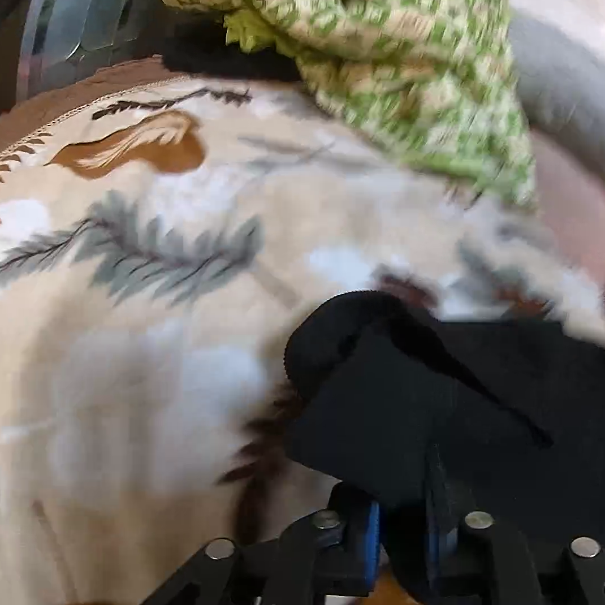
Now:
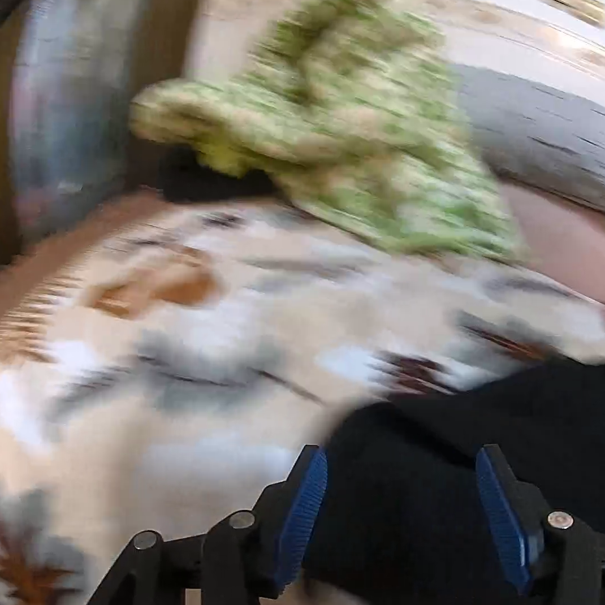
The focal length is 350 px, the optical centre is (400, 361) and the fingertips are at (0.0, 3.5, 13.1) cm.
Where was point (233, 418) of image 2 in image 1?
[194, 309]
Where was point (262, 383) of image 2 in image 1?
[232, 271]
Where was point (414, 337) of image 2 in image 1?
[412, 255]
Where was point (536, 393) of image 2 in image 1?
[533, 349]
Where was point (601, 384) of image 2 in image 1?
[594, 361]
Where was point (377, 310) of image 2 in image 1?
[377, 218]
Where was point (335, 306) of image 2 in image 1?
[332, 203]
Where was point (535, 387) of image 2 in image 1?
[533, 344]
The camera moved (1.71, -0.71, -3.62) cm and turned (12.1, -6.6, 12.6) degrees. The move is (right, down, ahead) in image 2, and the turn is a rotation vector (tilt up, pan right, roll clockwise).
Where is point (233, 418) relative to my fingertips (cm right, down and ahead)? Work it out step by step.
Same point in image 1: (194, 309)
Lens distortion: too large to triangulate
Depth ~ 20.0 cm
Right of the camera ~ -10.5 cm
Down from the camera ~ 3.6 cm
From the fingertips = (right, down, depth) - fingertips = (-10.5, 3.6, 20.0) - (0.0, 3.5, 13.1) = (-10.5, 0.1, 6.9) cm
Would the fingertips close on that exact spot? no
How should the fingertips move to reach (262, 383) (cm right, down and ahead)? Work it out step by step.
Same point in image 1: (232, 271)
Lens distortion: too large to triangulate
Depth ~ 21.3 cm
Right of the camera ~ -8.9 cm
Down from the camera ~ 1.4 cm
From the fingertips = (right, down, depth) - fingertips = (-8.9, 1.4, 21.3) - (0.0, 3.5, 13.1) = (-8.9, -2.1, 8.2) cm
Would the fingertips close on that exact spot? no
